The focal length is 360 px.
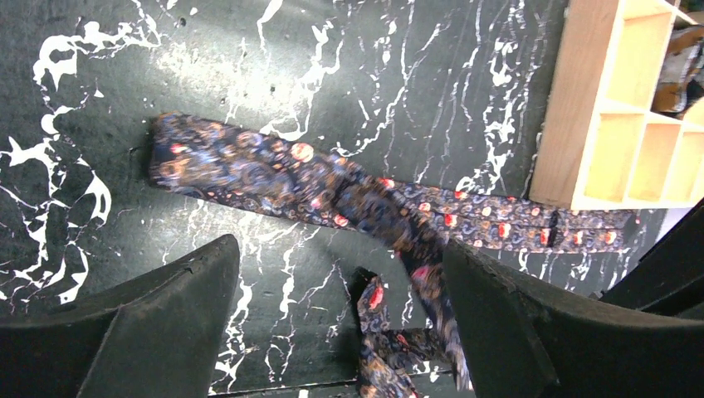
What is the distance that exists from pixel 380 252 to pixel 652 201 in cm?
42.2

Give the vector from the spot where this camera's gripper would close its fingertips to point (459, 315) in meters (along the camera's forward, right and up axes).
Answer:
(-0.021, 0.043, -0.023)

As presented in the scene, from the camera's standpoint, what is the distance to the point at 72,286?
20.7 cm

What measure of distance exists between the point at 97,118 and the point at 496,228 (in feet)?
1.197

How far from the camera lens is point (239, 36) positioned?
221 millimetres

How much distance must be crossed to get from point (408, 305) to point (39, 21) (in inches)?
13.22

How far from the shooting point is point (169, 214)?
225 mm

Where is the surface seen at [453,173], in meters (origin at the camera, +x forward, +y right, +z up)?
(0.343, 0.103, 0.028)

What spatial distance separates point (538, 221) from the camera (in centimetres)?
42.8

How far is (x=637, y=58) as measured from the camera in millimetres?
407

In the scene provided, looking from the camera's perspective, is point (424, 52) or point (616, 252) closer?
point (424, 52)

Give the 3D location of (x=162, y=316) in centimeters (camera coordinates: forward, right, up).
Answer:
(8.7, -4.5, -2.8)

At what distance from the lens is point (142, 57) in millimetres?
199

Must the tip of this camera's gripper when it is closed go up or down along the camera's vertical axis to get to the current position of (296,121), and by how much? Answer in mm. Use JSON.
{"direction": "up", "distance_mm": 75}

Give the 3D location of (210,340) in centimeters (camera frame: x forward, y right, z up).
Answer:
(11.9, -4.5, -4.6)

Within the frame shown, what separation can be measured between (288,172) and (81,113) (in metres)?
0.122

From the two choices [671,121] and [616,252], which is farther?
[616,252]

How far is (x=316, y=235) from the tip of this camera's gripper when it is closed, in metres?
0.134

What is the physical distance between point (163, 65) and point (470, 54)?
0.822 ft

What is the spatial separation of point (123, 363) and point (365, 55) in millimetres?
250

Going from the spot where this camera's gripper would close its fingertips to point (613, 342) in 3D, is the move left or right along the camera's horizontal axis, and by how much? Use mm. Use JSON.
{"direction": "right", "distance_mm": 44}

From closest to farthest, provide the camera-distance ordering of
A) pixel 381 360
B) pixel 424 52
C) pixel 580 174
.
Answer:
1. pixel 424 52
2. pixel 381 360
3. pixel 580 174

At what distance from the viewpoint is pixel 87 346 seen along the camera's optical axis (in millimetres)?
62

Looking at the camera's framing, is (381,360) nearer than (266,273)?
No

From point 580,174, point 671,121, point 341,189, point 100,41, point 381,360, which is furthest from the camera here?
point 671,121

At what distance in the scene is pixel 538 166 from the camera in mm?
402

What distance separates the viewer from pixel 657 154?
0.478 metres
